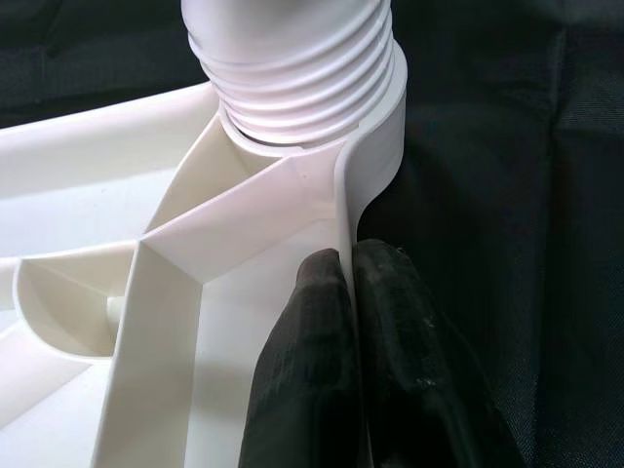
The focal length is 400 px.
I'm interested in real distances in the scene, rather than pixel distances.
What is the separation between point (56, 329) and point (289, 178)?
0.323ft

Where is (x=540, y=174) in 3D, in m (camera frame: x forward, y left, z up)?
(0.138, -0.079, 0.022)

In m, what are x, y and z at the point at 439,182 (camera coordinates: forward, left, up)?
(0.143, -0.045, 0.019)

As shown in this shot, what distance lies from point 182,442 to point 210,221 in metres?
0.067

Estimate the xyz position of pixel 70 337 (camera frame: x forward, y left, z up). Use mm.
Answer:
(140, 88, -37)

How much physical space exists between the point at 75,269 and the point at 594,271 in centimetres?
17.9

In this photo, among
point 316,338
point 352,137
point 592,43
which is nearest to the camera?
point 316,338

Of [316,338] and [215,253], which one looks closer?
[316,338]

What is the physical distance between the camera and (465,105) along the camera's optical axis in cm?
15.7

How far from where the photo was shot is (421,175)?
5.71 inches

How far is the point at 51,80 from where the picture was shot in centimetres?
22.4

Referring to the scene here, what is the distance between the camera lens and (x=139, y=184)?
19.8 centimetres

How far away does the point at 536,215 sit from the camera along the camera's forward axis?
131mm

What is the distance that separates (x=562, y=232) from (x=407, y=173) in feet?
0.179

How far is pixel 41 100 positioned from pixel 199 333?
17.4 cm

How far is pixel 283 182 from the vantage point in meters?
0.124

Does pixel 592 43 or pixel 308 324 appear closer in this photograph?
pixel 308 324

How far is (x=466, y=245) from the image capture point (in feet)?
0.430

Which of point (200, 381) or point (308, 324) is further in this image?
point (200, 381)

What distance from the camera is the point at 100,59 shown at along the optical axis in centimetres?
22.3

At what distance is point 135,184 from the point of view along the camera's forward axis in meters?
0.200

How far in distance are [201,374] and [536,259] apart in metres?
0.114

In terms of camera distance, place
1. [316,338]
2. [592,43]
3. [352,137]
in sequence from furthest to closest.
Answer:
[592,43]
[352,137]
[316,338]
